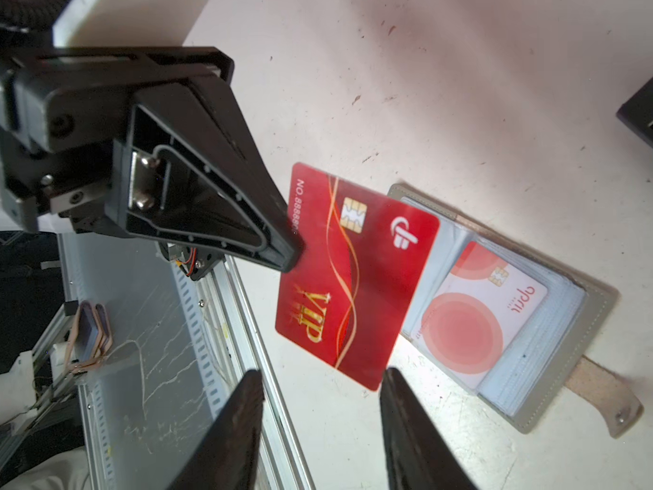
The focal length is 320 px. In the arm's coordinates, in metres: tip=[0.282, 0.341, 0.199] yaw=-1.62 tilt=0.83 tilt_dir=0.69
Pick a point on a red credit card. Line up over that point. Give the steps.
Red credit card: at (346, 290)
Spot straight below the gripper: (371, 353)
Gap right in the image ≈ -0.005 m
Gap up in the image ≈ 0.022 m
Image right, in the arm's axes = (cos(yaw), sin(yaw)) = (cos(-1.62), sin(-1.62)) = (-0.049, -0.999)
Image up, in the arm's axes = (-sin(yaw), cos(yaw)) = (0.999, -0.049)
Move = gap right × image right + gap up × image up = -0.005 × (-0.049, -0.999) + 0.022 × (0.999, -0.049) = (0.022, 0.004) m
Target = tip + move = (0.282, 0.341) + (0.022, 0.004) = (0.304, 0.345) m
Distance to move = √(0.022² + 0.004²) = 0.022 m
Already lined up (within 0.02 m)? 0.022 ≥ 0.02, so no
